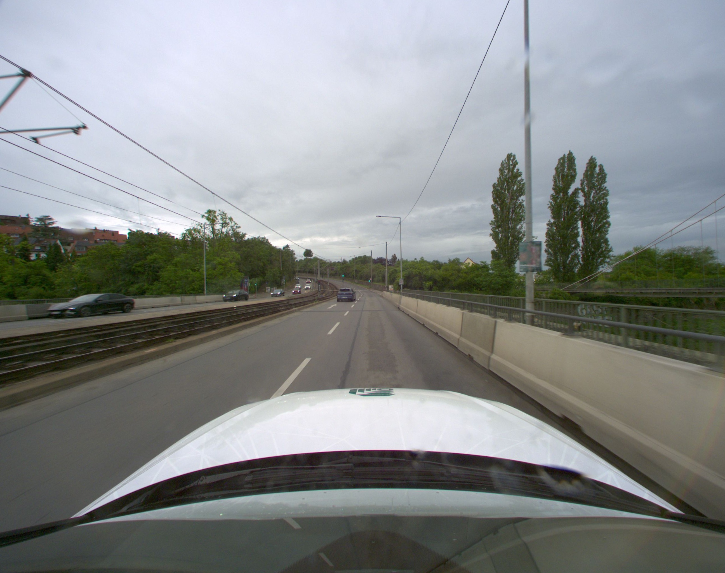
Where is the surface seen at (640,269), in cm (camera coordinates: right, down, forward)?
(5054, -287, 5018)

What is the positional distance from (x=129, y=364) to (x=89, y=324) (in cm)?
1036

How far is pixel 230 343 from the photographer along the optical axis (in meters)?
7.48

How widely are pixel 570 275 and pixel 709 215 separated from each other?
2111cm

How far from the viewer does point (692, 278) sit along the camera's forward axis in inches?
1859

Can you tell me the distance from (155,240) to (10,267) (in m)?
21.3

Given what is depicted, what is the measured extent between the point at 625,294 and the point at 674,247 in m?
37.9

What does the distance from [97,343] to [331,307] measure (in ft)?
43.4

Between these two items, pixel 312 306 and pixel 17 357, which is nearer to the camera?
pixel 17 357

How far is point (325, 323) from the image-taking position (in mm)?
11369

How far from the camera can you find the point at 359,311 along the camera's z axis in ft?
54.7

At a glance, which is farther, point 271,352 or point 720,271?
point 720,271

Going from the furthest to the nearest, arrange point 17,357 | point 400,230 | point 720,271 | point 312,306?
point 720,271
point 400,230
point 312,306
point 17,357

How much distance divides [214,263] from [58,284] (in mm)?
24860

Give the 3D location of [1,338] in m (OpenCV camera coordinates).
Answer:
(-11.66, 1.70, 8.64)

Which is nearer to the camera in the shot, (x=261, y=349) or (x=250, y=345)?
(x=261, y=349)

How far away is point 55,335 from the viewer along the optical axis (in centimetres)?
876

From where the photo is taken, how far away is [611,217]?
49.1 meters

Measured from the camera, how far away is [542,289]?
146 ft

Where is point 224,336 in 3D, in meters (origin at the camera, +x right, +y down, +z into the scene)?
(-4.54, 1.62, 8.59)

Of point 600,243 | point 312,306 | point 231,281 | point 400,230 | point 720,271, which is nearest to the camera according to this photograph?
point 312,306

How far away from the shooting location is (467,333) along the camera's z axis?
20.4 ft

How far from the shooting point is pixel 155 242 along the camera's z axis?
52.6 metres
